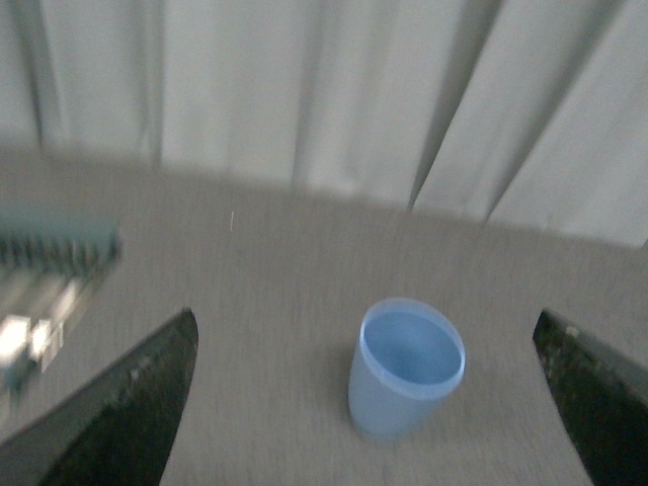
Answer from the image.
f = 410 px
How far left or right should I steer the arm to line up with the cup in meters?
Right by 0.065 m.
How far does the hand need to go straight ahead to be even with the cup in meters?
About 0.177 m.
